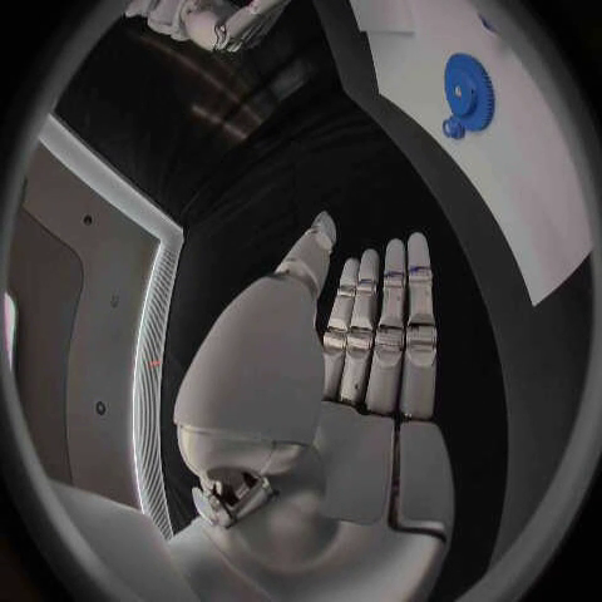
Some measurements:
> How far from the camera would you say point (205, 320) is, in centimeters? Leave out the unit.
97.4
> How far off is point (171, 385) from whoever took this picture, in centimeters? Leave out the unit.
102.4
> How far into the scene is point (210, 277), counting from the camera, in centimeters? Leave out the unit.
104.5
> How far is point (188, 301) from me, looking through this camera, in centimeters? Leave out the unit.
111.7
